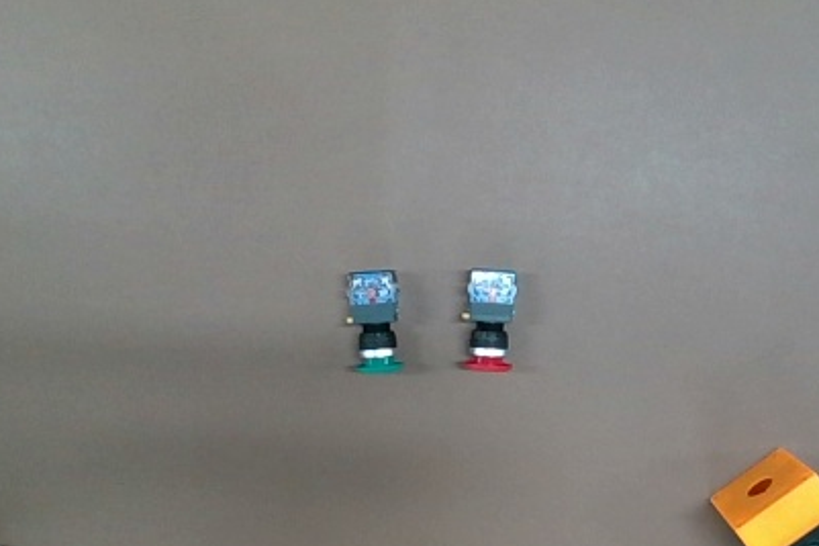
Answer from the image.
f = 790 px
Could you tell me whether the orange block would fit into a gap 4.8 cm wide? Return a boolean.
false

